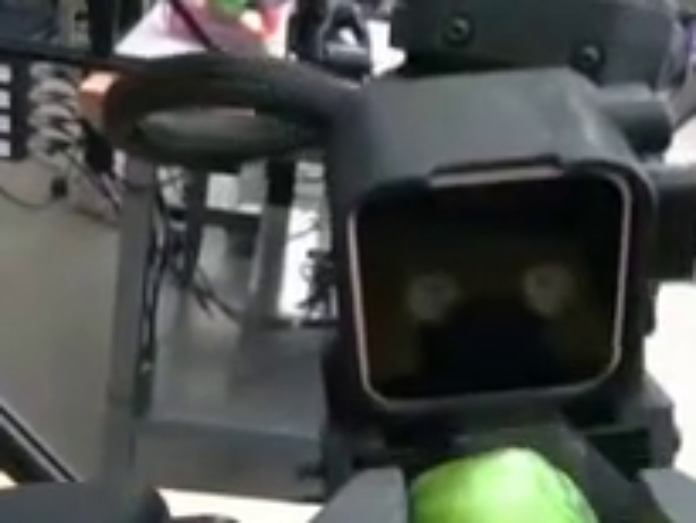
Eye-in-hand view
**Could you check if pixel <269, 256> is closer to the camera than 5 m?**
yes

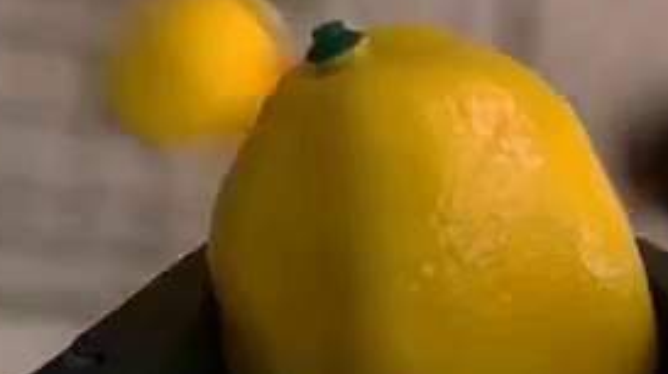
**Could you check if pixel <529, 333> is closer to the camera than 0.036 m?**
no

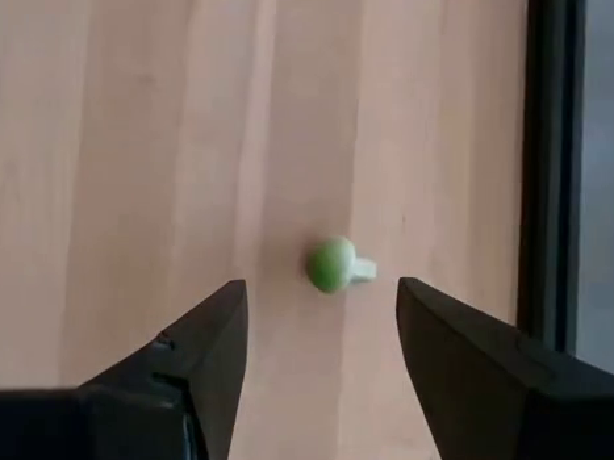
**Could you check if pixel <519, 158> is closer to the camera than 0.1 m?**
no

